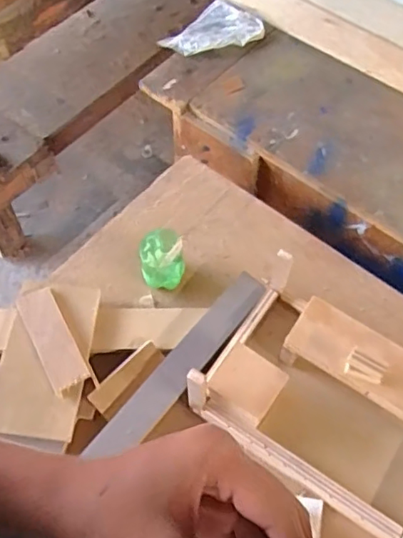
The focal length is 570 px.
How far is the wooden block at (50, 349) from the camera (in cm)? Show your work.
Endpoints: (25, 293), (75, 391)
True size ≈ 13.6 cm
Apparent size = sqrt((75 - 25)^2 + (391 - 293)^2) = 110 px
Depth = focal length * true size / apparent size = 570 * 13.6 / 110 = 70.5 cm
